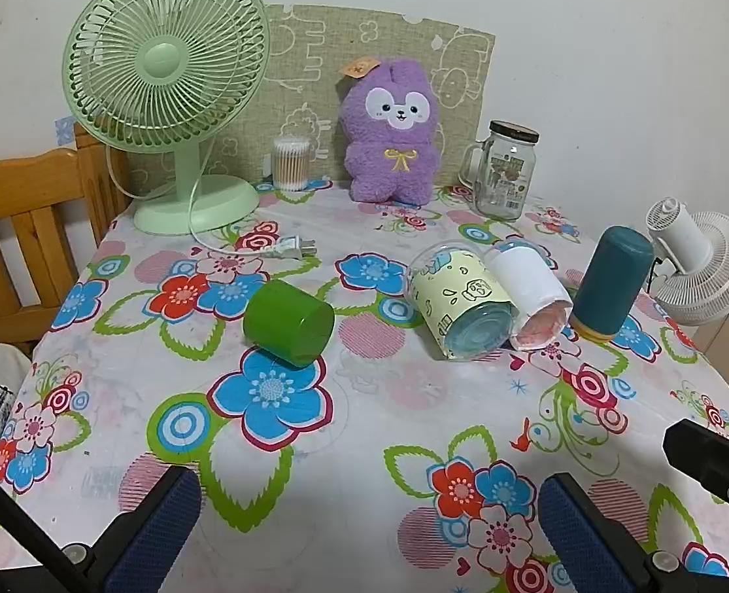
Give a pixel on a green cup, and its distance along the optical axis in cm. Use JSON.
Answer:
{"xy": [289, 323], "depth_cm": 26.2}

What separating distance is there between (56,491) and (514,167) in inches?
24.04

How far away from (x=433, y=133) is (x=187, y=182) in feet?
1.117

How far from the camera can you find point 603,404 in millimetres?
279

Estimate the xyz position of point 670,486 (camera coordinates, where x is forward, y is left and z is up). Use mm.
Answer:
(214, -235, -134)

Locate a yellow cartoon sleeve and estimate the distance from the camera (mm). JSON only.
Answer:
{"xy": [463, 304], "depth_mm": 277}

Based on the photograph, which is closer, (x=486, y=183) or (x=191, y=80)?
(x=191, y=80)

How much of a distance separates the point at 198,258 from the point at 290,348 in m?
0.202

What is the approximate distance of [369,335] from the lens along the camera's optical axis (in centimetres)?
32.4

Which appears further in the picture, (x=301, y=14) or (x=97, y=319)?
(x=301, y=14)

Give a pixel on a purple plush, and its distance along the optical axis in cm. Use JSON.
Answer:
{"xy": [394, 133], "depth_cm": 51.3}

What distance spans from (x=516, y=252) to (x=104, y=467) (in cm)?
35.6

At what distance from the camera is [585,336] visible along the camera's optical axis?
354mm

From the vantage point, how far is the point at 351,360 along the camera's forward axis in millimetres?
298

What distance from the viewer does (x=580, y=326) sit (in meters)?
0.357

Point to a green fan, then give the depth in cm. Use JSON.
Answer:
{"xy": [165, 94], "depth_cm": 32.2}

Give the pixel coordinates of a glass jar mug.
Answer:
(505, 169)

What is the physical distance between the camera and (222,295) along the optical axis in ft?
1.155

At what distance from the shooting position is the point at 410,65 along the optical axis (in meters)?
0.525

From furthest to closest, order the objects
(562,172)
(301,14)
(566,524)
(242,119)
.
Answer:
(562,172)
(242,119)
(301,14)
(566,524)

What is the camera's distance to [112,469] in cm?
19.7

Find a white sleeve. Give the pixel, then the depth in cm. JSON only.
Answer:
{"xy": [531, 297], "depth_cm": 29.8}

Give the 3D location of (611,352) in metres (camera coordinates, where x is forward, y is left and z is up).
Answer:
(0.340, -0.243, -0.047)
